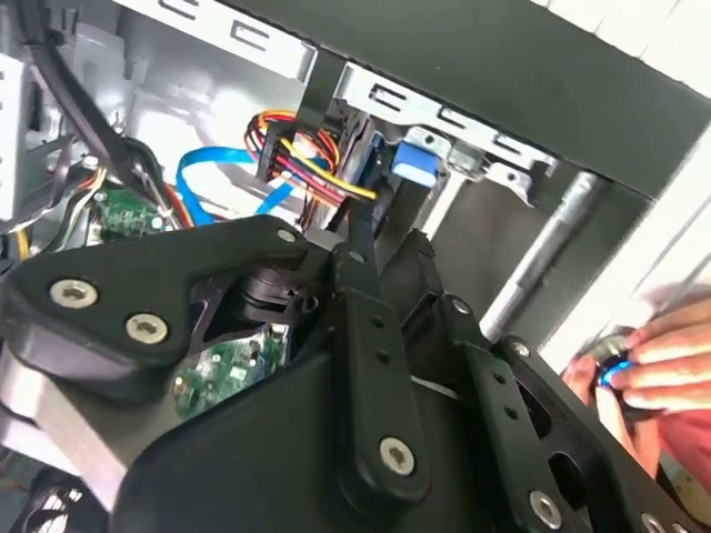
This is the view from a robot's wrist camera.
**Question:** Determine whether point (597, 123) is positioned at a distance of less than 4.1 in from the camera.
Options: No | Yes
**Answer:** No

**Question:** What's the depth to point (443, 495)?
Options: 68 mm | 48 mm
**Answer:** 68 mm

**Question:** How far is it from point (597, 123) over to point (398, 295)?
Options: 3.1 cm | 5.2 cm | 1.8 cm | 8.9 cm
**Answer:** 8.9 cm

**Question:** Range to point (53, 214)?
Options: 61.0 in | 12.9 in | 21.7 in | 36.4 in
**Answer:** 12.9 in

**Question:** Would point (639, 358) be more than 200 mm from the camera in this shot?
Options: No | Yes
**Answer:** Yes

